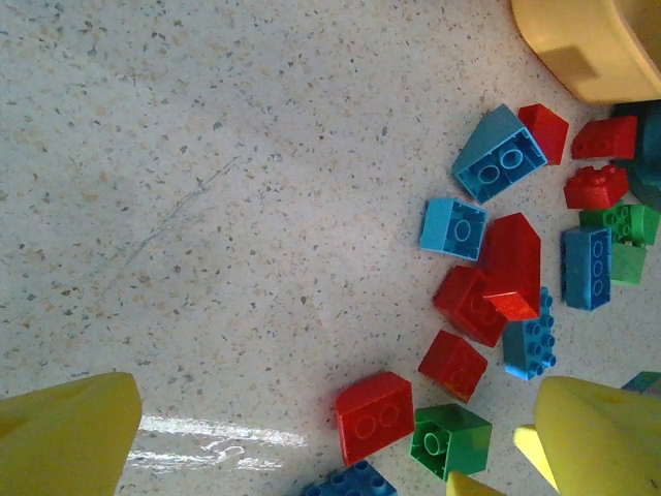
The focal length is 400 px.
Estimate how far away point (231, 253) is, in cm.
19.3
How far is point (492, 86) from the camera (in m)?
0.268
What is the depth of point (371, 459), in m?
0.250
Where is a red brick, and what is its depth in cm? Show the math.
Location: (374, 414)
Edges: (355, 382), (389, 444)
Size in the image = sqrt((389 - 355)^2 + (444 - 382)^2) = 71 px
Physical size ≈ 3.8 cm
Distance = focal length * physical size / size in the image = 400 * 3.8 / 71 = 21.4 cm
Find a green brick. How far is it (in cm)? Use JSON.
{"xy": [450, 439], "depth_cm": 23.9}
